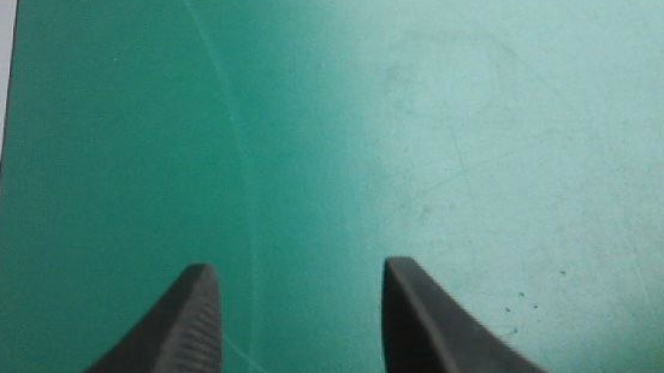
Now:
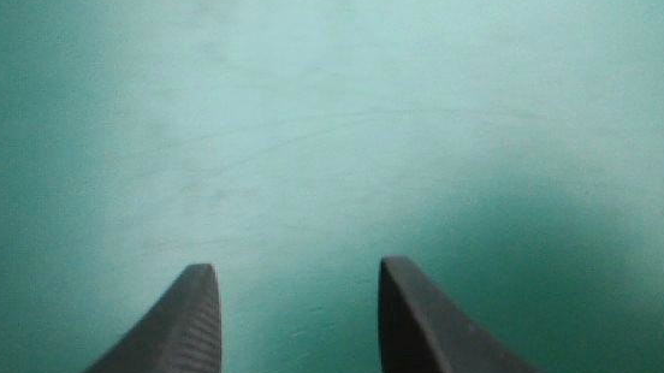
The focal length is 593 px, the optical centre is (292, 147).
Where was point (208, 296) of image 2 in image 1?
on the gripper
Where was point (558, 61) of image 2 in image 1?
out of view
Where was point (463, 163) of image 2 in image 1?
[646, 165]
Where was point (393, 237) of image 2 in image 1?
[582, 236]
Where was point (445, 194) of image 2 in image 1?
[630, 195]
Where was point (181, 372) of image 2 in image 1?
on the gripper
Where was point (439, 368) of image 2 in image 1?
on the gripper
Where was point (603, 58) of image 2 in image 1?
out of view
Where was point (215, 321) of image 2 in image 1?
on the gripper
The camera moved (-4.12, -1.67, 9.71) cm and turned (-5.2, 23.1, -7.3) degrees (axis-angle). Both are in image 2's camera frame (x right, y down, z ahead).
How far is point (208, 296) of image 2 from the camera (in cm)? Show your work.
Same point in image 1: it moves with the camera, so can't triangulate
Depth by eye ≈ 10.4 cm
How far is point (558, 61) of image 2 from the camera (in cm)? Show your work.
Same point in image 1: out of view, so can't triangulate
Depth by eye ≈ 36.9 cm
